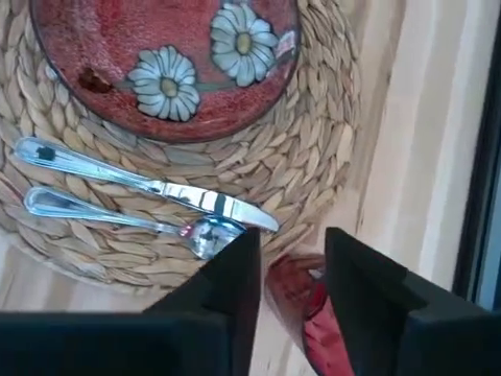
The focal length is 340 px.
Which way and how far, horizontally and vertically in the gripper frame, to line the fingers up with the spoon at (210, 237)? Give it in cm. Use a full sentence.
The sideways and vertical offset from the gripper's axis to the spoon at (210, 237) is 5.3 centimetres left and 7.6 centimetres down.
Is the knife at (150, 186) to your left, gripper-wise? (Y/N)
Y
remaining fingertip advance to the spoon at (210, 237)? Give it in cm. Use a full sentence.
Only counting the approach direction, the spoon at (210, 237) is forward of the fingertip plane by 14.3 centimetres.
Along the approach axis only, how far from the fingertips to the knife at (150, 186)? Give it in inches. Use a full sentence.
Measured along the approach axis, the fingertips are short of the knife at (150, 186) by 6.6 inches.
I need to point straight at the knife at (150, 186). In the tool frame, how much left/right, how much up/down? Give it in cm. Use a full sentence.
The sideways and vertical offset from the gripper's axis to the knife at (150, 186) is 10.4 centimetres left and 4.1 centimetres down.
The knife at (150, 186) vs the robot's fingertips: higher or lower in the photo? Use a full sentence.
In the photo, the knife at (150, 186) appears higher than the robot's fingertips.
